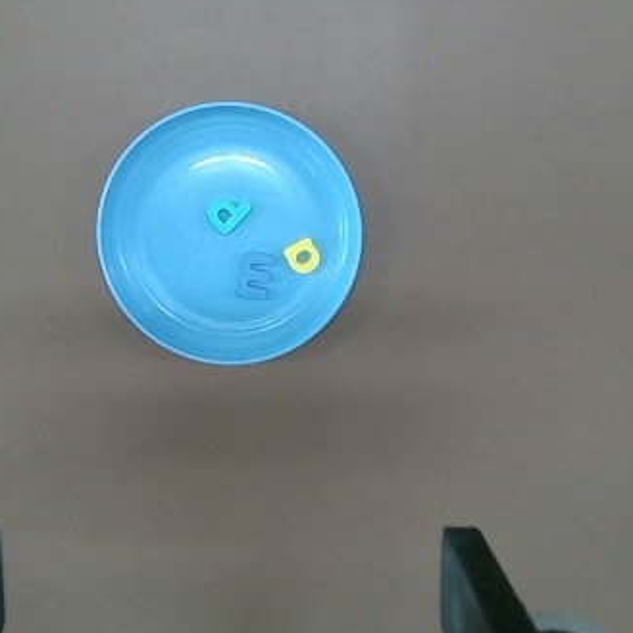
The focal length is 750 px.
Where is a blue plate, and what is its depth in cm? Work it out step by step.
Location: (160, 283)
Endpoints: (97, 233), (362, 233)
Size in pixels = 362 - 97 = 265 px
True size: about 19.8 cm
Distance from the camera = focal length * true size / size in pixels = 750 * 19.8 / 265 = 56.0 cm
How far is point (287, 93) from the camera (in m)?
0.566
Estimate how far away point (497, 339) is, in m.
0.596
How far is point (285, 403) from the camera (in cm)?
60.4
